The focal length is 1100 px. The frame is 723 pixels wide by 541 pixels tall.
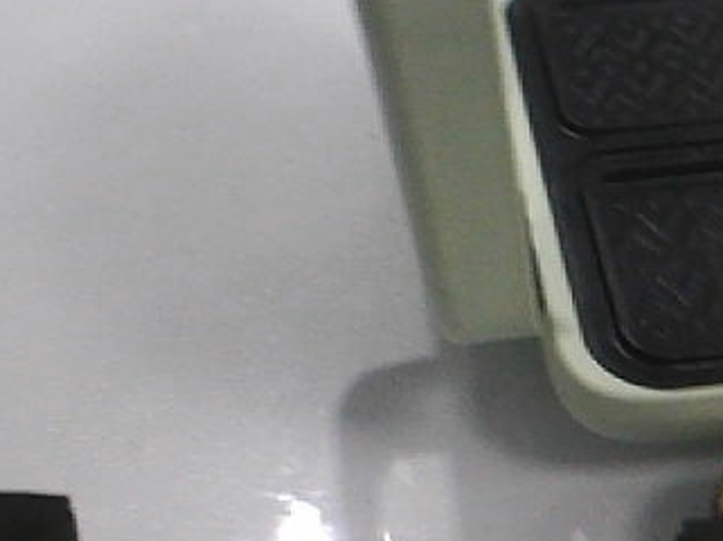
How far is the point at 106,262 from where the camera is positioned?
507mm

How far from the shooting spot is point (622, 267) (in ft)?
1.327

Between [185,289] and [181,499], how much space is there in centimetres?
11.0

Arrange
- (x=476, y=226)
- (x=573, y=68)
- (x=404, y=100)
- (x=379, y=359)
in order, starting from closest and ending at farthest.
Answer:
(x=404, y=100), (x=476, y=226), (x=379, y=359), (x=573, y=68)

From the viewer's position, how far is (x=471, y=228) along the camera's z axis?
0.963 ft

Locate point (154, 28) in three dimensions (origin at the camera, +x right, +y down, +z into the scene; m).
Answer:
(-0.118, -0.137, 0.643)

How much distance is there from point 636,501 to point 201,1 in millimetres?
404

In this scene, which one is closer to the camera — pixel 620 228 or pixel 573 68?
pixel 620 228

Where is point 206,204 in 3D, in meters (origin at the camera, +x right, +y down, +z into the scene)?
(-0.074, -0.031, 0.531)

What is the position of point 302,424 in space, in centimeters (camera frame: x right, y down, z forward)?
(-2.3, 6.1, 43.4)

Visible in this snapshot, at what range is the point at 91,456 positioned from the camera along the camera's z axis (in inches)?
16.99

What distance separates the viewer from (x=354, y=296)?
48.0 centimetres

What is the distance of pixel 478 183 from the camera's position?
283mm

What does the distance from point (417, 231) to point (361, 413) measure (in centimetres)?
15.2

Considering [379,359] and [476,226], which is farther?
[379,359]

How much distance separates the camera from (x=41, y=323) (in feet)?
1.588

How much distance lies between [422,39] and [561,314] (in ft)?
0.513

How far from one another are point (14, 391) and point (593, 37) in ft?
0.975

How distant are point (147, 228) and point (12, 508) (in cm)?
42.4

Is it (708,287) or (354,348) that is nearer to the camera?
(708,287)

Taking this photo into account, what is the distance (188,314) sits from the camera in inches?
18.92

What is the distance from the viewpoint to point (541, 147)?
17.67 inches

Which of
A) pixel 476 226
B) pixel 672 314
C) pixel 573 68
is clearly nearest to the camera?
pixel 476 226
